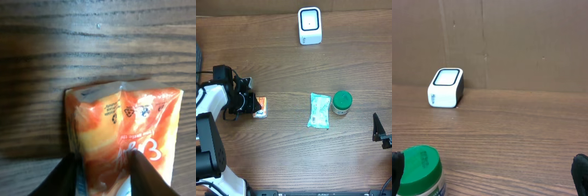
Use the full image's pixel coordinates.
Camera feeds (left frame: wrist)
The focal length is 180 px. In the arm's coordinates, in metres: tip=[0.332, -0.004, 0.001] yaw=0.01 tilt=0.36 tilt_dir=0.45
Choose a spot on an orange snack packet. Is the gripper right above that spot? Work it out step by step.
Orange snack packet: pixel (139, 125)
Going straight down, the gripper lands at: (99, 160)
Gap right in the image: about 0.015 m
Gap up in the image: about 0.025 m
Image right, in the arm's axes = (cos(yaw), sin(yaw)) = (cos(0.01), sin(0.01)) = (1.000, 0.010)
Image up, in the arm's axes = (-sin(yaw), cos(yaw)) = (-0.010, 1.000)
Move = gap right * image right + gap up * image up = 0.015 * (1.000, 0.010) + 0.025 * (-0.010, 1.000) = (0.015, 0.025) m
Goal = tip + move = (0.332, -0.004) + (0.015, 0.025) = (0.347, 0.021) m
Distance to move = sqrt(0.015^2 + 0.025^2) = 0.029 m
Lined up (within 0.02 m)? 0.029 >= 0.02, so no
